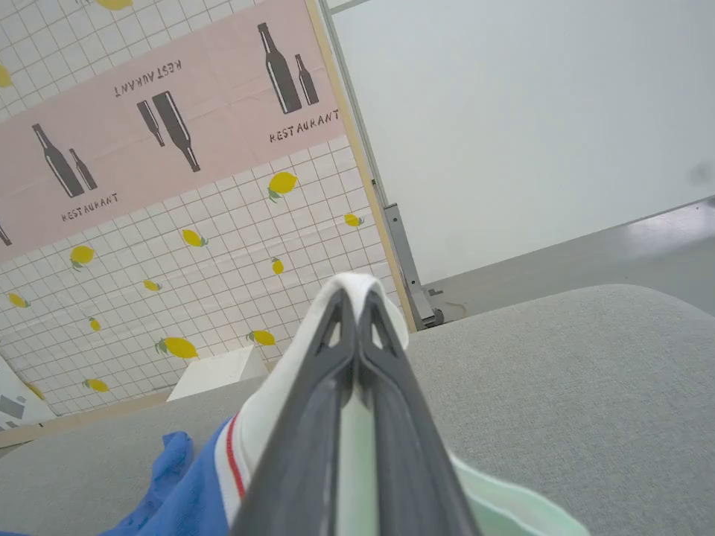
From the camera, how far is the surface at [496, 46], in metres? 0.951
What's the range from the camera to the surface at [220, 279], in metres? 1.004
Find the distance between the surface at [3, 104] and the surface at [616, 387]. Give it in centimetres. 127.5
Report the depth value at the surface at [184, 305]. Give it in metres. 1.036
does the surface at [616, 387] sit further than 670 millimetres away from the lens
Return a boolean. false
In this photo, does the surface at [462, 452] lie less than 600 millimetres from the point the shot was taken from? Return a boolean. true
